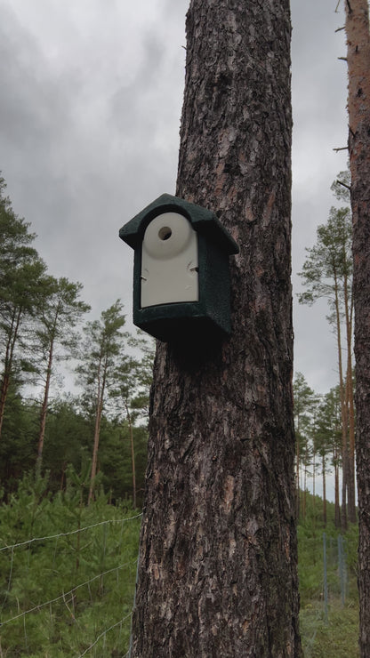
- Can you tell how far the birdhouse is from the camera? In cm, please.
- 132 cm
- Say the depth of the white front panel. In cm, please.
- 132 cm
- What's the range from the camera to pixel <177, 369>? In cm, please.
- 135 cm
- Pixel <258, 215> closer than 200 cm to the lens?
- Yes
- Let me know the depth of pixel <180, 554>. In cm, please.
- 130 cm
- How far off is pixel <268, 278> from whoever took this picture? In cm, please.
- 137 cm
- How far is the white front panel at <169, 261> to the birdhouse at <180, 270>? In cm, please.
- 3 cm
